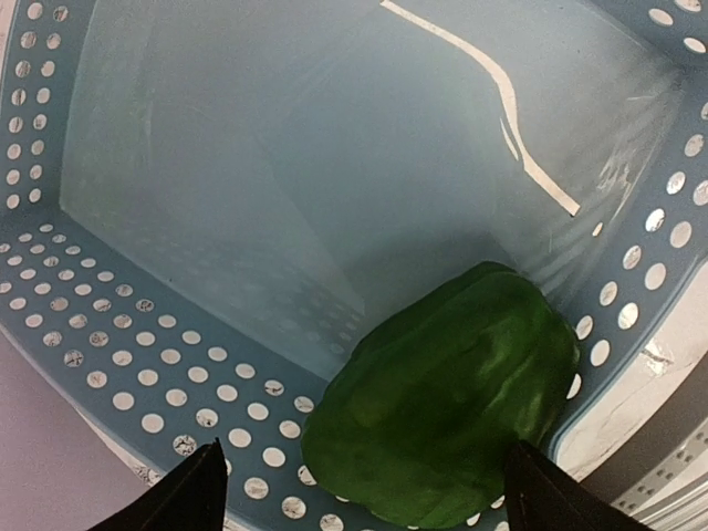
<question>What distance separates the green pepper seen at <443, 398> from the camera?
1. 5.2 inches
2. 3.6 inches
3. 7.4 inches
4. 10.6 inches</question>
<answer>2</answer>
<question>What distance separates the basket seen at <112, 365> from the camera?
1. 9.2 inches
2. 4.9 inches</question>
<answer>2</answer>
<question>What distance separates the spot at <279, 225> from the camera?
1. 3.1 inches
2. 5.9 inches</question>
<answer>2</answer>
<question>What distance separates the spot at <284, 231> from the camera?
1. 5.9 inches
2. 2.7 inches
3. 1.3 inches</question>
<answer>1</answer>
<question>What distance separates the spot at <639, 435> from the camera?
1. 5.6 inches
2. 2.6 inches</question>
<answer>1</answer>
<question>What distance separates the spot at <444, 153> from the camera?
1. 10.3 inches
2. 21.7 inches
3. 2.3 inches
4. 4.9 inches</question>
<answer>4</answer>
